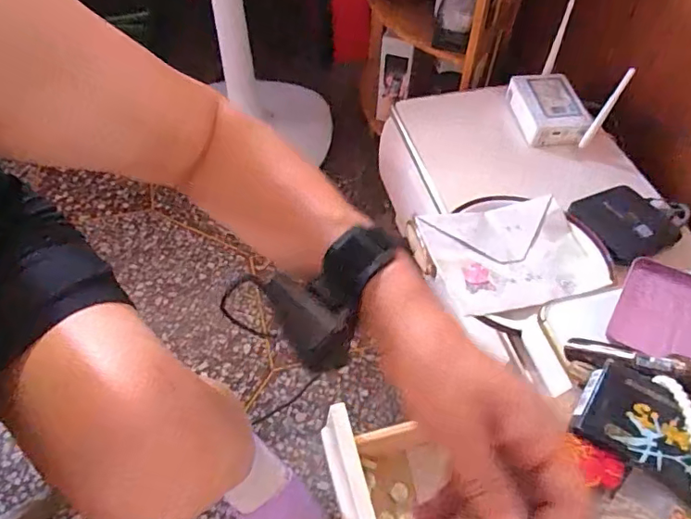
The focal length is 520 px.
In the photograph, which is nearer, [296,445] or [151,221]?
[296,445]

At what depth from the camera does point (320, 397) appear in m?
0.86

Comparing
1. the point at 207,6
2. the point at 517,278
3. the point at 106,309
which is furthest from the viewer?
the point at 207,6

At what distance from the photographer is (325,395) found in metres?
0.86

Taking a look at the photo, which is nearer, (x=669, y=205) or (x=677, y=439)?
(x=677, y=439)

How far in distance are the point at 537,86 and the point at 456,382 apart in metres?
0.72

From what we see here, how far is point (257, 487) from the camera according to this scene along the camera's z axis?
692 mm

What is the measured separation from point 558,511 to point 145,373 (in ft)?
0.87

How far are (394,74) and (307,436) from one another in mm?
749

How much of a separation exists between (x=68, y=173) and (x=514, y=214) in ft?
3.25

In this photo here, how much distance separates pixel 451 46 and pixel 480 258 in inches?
18.88

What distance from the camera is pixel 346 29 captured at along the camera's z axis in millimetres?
1367

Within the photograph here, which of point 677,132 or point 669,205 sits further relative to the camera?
point 677,132

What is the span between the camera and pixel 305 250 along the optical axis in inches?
13.64

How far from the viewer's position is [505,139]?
0.82 m

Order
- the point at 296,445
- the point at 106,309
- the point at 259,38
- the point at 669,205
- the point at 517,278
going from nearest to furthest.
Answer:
the point at 106,309 → the point at 517,278 → the point at 669,205 → the point at 296,445 → the point at 259,38

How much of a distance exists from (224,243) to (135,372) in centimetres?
70.9

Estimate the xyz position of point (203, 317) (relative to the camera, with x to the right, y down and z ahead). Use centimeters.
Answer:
(-26.1, 10.6, 94.5)

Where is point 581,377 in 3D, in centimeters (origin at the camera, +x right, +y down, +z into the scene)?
(17.7, 8.9, 38.7)

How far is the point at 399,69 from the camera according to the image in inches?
42.97

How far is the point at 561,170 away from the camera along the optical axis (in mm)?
802

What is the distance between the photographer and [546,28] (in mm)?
1200

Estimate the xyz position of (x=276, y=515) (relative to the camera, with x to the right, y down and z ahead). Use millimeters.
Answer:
(-96, 357, 718)
